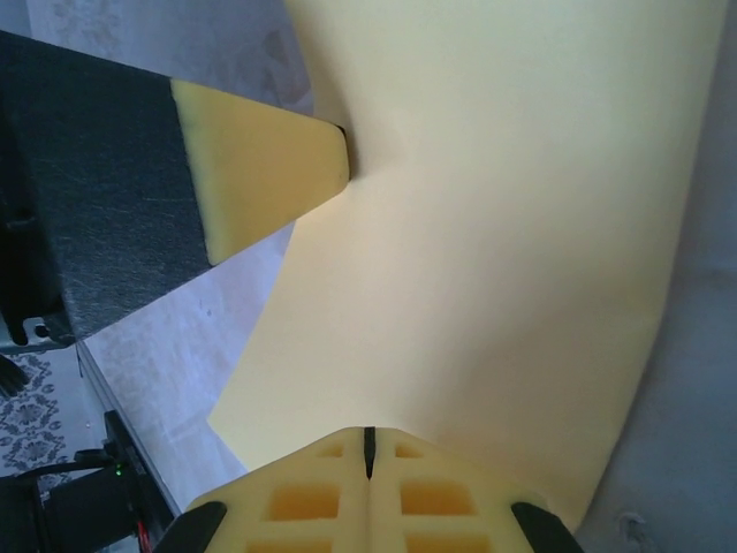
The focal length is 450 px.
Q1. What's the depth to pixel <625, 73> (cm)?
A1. Estimated at 6.4 centimeters.

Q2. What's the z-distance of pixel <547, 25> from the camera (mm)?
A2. The camera is 71 millimeters from pixel <547, 25>.

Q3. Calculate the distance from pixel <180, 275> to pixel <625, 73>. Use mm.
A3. About 84 millimeters, straight-line.

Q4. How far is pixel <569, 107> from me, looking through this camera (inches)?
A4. Roughly 2.8 inches.

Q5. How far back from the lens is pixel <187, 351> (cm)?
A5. 24.1 centimeters from the camera.

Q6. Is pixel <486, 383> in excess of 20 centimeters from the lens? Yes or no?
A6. no

